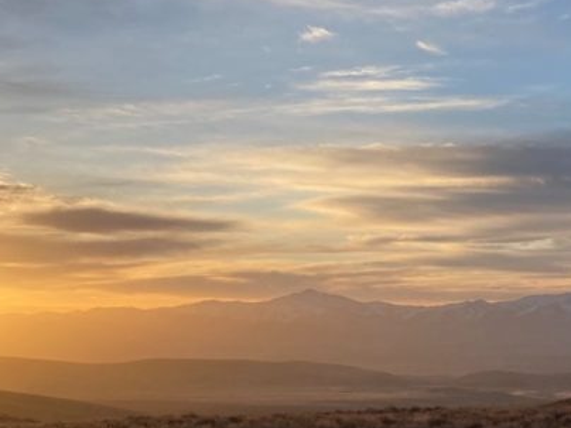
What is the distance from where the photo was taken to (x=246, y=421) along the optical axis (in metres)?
25.6

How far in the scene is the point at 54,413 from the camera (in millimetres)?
77037

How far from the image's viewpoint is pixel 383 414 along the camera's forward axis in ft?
98.5

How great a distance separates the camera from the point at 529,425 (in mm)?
22579

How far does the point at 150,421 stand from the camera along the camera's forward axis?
92.4 ft

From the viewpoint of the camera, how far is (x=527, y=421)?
2373cm
